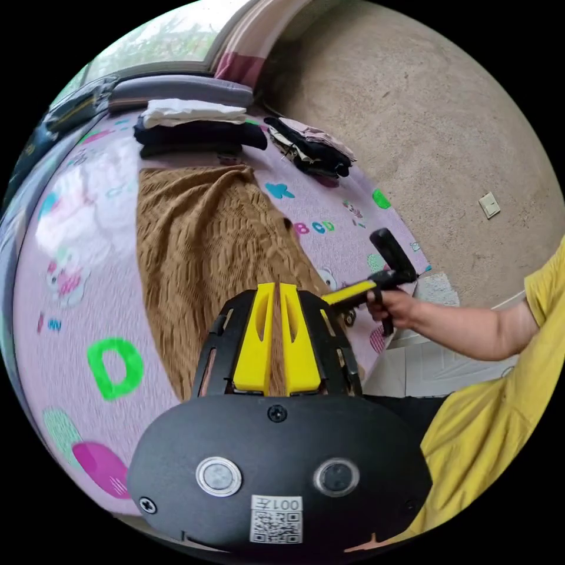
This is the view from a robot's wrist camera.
If I'm looking through this camera, how far away is the surface at 219,358?
It's about 6.9 centimeters away.
How far from the camera would you say the surface at 183,364 is?
The camera is 19.8 centimeters from the surface at 183,364.
Give me the depth of the surface at 312,414.
4.5 centimeters, roughly.
Find the depth of the surface at 173,294.
Roughly 22.3 centimeters.
From where this photo was taken, how far away is the surface at 408,201?
I'd estimate 72.0 centimeters.
So how far away from us is the surface at 166,182 in this picture?
Roughly 27.6 centimeters from the viewpoint.
Let me check the distance from the surface at 401,313 to the surface at 173,294.
Somewhere around 40.1 centimeters.
What's the distance from my viewpoint to the surface at 401,313?
Maybe 26.8 centimeters.
